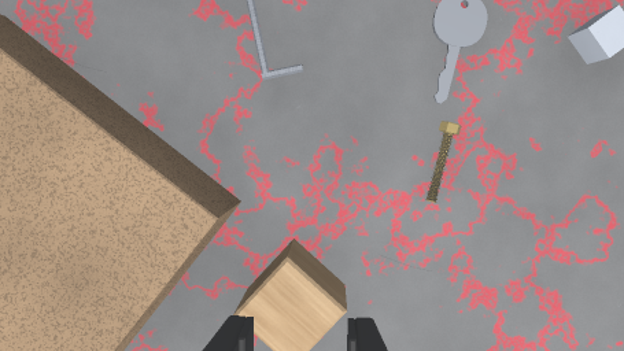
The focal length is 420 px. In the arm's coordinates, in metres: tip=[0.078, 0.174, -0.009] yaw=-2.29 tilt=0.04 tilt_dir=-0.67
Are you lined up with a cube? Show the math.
Cube: pixel (294, 303)
Going straight down, the gripper lands at: (306, 295)
Offset right in the image ≈ -0.005 m
Offset up in the image ≈ -0.003 m
Image right, in the arm's axes = (cos(yaw), sin(yaw)) = (cos(-2.29), sin(-2.29)) = (-0.659, -0.752)
Image up, in the arm's axes = (-sin(yaw), cos(yaw)) = (0.752, -0.659)
Move = offset right × image right + offset up × image up = -0.005 × (-0.659, -0.752) + (-0.003) × (0.752, -0.659) = (0.001, 0.006) m
New position = tip + move = (0.078, 0.174) + (0.001, 0.006) = (0.079, 0.180) m
Distance to move = √(0.001² + 0.006²) = 0.006 m
Lined up (within 0.02 m)? 0.006 < 0.02, so yes
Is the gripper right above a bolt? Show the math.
Bolt: pixel (443, 151)
Going straight down, the gripper lands at: (306, 295)
Offset right in the image ≈ 0.068 m
Offset up in the image ≈ 0.065 m
Image right, in the arm's axes = (cos(yaw), sin(yaw)) = (cos(-2.29), sin(-2.29)) = (-0.659, -0.752)
Image up, in the arm's axes = (-sin(yaw), cos(yaw)) = (0.752, -0.659)
Move = offset right × image right + offset up × image up = 0.068 × (-0.659, -0.752) + 0.065 × (0.752, -0.659) = (0.004, -0.094) m
New position = tip + move = (0.078, 0.174) + (0.004, -0.094) = (0.082, 0.080) m
Distance to move = √(0.004² + (-0.094)²) = 0.094 m
Lined up (within 0.02 m)? 0.094 ≥ 0.02, so no
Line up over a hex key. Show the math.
Hex key: pixel (258, 33)
Going straight down, the gripper lands at: (306, 295)
Offset right in the image ≈ -0.028 m
Offset up in the image ≈ 0.124 m
Image right, in the arm's axes = (cos(yaw), sin(yaw)) = (cos(-2.29), sin(-2.29)) = (-0.659, -0.752)
Image up, in the arm's axes = (-sin(yaw), cos(yaw)) = (0.752, -0.659)
Move = offset right × image right + offset up × image up = -0.028 × (-0.659, -0.752) + 0.124 × (0.752, -0.659) = (0.112, -0.061) m
New position = tip + move = (0.078, 0.174) + (0.112, -0.061) = (0.190, 0.113) m
Distance to move = √(0.112² + (-0.061)²) = 0.128 m
Lined up already (within 0.02 m)? 0.128 ≥ 0.02, so no
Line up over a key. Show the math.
Key: pixel (457, 32)
Going straight down, the gripper lands at: (306, 295)
Offset right in the image ≈ 0.074 m
Offset up in the image ≈ 0.126 m
Image right, in the arm's axes = (cos(yaw), sin(yaw)) = (cos(-2.29), sin(-2.29)) = (-0.659, -0.752)
Image up, in the arm's axes = (-sin(yaw), cos(yaw)) = (0.752, -0.659)
Move = offset right × image right + offset up × image up = 0.074 × (-0.659, -0.752) + 0.126 × (0.752, -0.659) = (0.046, -0.139) m
New position = tip + move = (0.078, 0.174) + (0.046, -0.139) = (0.124, 0.035) m
Distance to move = √(0.046² + (-0.139)²) = 0.146 m
Lined up already (within 0.02 m)? 0.146 ≥ 0.02, so no
